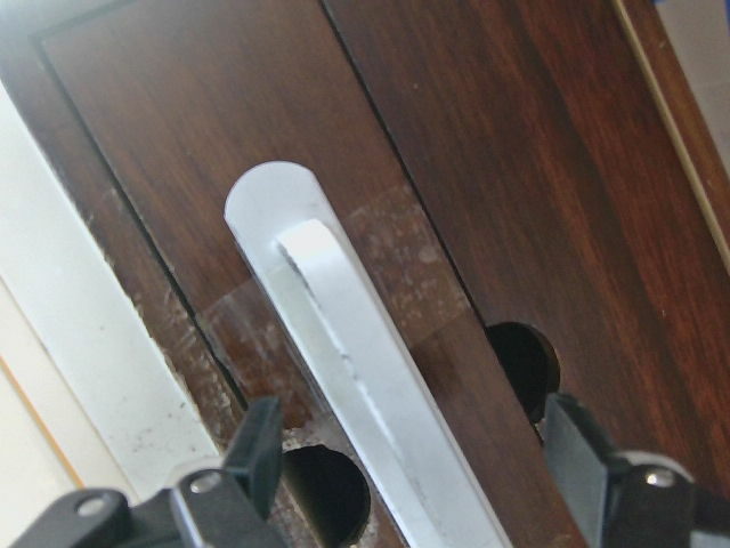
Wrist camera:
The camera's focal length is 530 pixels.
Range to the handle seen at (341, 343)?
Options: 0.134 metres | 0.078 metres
0.134 metres
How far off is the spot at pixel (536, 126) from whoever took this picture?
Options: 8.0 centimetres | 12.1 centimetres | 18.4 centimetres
18.4 centimetres
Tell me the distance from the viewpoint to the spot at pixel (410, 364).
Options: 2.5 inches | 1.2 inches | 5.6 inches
5.6 inches
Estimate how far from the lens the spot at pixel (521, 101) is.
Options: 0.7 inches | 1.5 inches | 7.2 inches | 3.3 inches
7.2 inches
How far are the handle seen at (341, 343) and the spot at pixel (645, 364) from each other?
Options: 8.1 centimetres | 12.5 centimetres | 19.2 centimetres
12.5 centimetres
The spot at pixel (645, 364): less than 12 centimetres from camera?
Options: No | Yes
No
